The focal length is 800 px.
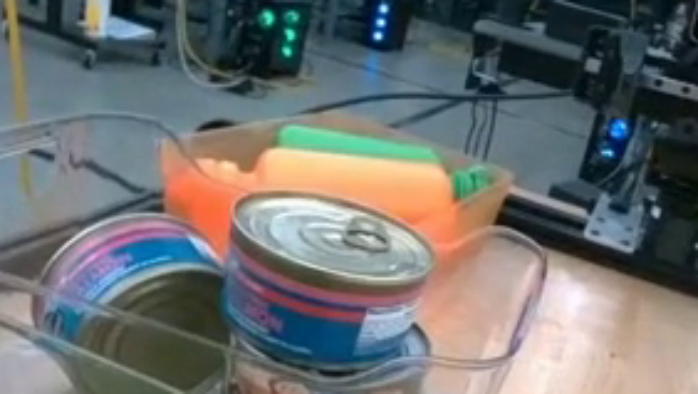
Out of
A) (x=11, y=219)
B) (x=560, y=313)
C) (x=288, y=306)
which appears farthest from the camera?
(x=560, y=313)

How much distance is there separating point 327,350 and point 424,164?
0.318 meters

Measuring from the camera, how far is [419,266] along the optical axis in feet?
1.104

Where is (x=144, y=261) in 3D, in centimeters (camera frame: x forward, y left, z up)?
(36.3, 8.4, -2.9)

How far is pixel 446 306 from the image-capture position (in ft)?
1.883

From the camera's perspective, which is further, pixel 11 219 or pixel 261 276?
pixel 11 219

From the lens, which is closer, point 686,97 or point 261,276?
point 261,276

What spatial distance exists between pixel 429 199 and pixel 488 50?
0.709 meters

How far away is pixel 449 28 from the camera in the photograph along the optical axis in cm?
536.3

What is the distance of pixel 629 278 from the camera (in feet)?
2.306

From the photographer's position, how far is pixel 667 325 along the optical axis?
61.5cm

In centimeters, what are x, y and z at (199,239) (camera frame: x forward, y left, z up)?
(38.9, 6.6, -2.1)

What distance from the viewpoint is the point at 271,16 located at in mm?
4914

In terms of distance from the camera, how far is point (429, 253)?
351mm

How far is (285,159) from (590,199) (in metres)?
0.402

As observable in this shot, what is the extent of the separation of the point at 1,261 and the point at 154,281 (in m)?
0.166

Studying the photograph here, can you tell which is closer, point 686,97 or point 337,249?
point 337,249

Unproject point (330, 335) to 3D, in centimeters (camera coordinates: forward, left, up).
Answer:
(31.1, 0.6, -5.3)

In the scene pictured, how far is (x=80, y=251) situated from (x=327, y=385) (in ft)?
0.429

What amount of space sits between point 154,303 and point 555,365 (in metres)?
0.274

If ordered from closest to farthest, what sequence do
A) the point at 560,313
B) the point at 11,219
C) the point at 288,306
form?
the point at 288,306 → the point at 11,219 → the point at 560,313

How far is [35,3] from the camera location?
4.740 meters

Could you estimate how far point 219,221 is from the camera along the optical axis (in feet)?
1.778
